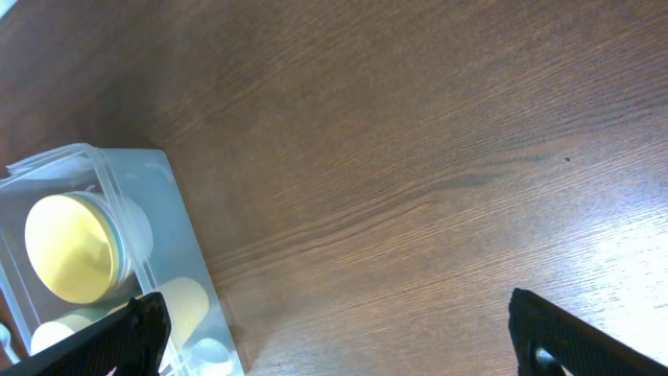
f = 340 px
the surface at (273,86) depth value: 33.7 cm
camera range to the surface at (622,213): 27.2 cm
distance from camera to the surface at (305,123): 33.4 cm
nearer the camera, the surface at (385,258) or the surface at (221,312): The surface at (385,258)
